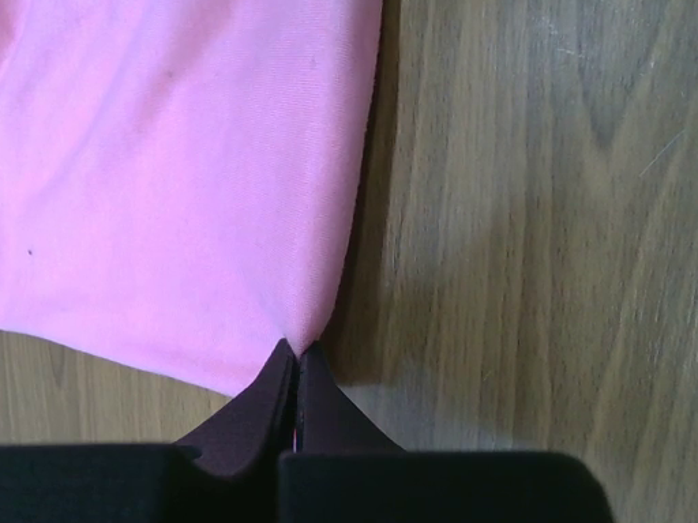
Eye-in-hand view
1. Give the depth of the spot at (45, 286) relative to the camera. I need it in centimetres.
Depth: 21.7 cm.
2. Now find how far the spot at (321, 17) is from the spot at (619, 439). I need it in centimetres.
Roughly 13.1 cm in a straight line.
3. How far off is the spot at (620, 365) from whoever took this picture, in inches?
About 5.1 in.
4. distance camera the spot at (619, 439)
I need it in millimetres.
The camera is 132 mm from the spot at (619, 439).
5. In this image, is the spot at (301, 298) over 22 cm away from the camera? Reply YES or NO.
NO.
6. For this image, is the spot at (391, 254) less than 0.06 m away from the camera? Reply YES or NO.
NO.
